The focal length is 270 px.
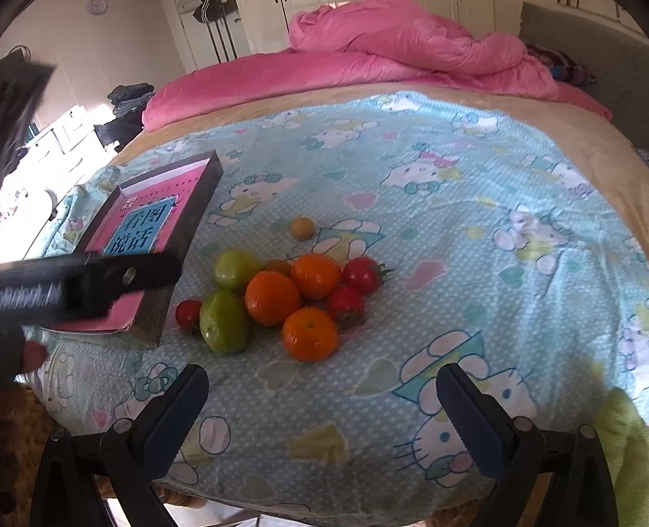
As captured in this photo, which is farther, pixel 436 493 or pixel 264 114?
pixel 264 114

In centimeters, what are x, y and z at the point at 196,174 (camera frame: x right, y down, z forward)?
(-19.8, -14.3, 38.0)

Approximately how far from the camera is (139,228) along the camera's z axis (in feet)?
1.07

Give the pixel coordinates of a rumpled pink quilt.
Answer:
(393, 38)

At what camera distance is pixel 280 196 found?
1.009ft

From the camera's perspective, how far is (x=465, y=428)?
0.243 ft

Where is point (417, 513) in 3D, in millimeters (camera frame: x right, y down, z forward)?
(67, 174, 122)

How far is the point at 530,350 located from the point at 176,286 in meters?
0.32

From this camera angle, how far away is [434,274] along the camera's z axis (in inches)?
8.26

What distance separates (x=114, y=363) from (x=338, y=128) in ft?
1.51

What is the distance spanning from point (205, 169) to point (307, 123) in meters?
0.22

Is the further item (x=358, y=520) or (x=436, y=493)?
(x=358, y=520)

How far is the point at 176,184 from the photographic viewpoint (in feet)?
1.25

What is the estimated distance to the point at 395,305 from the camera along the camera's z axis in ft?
0.66

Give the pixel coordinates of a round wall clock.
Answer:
(96, 5)

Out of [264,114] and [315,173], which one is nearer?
[315,173]

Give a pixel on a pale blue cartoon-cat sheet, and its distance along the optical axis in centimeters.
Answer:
(460, 189), 27.9 centimeters

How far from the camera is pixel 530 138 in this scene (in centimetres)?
34.4

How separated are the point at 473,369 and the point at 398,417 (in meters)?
0.06

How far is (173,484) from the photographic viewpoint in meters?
0.14
